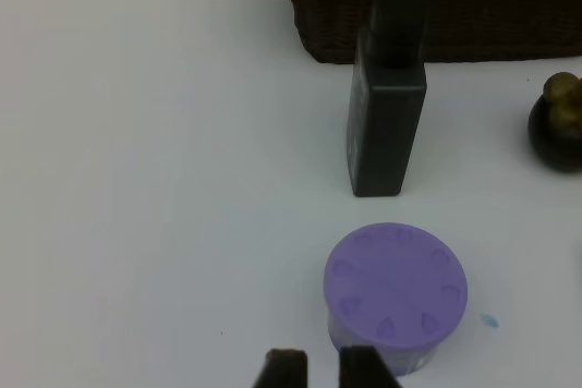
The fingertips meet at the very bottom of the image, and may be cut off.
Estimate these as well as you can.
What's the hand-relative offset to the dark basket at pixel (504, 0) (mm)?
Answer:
Right: 137mm / up: 28mm / forward: 380mm
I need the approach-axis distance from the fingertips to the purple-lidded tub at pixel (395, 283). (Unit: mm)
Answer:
204mm
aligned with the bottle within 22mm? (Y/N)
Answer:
N
